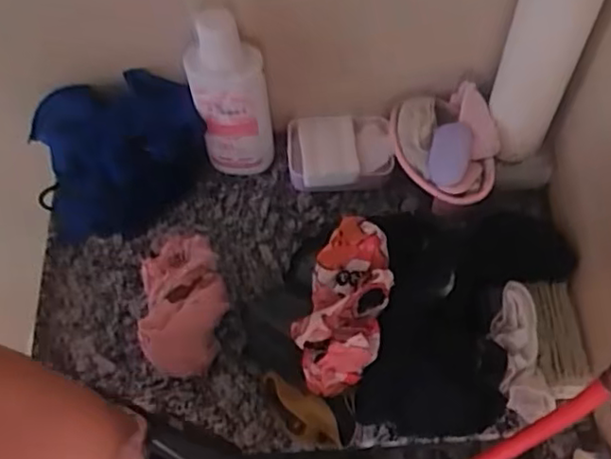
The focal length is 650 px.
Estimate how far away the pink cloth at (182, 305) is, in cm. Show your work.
Edges: (188, 233), (179, 378)
True size: about 15.5 cm
Size in pixels = sqrt((188 - 179)^2 + (378 - 233)^2) = 145 px
Distance from the camera = focal length * true size / size in pixels = 650 * 15.5 / 145 = 69.5 cm
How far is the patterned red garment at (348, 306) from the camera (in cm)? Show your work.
Edges: (374, 223), (314, 394)
True size: about 17.7 cm
Size in pixels = sqrt((374 - 314)^2 + (394 - 223)^2) = 181 px
Distance from the camera = focal length * true size / size in pixels = 650 * 17.7 / 181 = 63.6 cm
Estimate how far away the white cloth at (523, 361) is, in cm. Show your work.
Edges: (504, 287), (534, 422)
True size: about 14.8 cm
Size in pixels = sqrt((534 - 504)^2 + (422 - 287)^2) = 138 px
Distance from the camera = focal length * true size / size in pixels = 650 * 14.8 / 138 = 69.7 cm
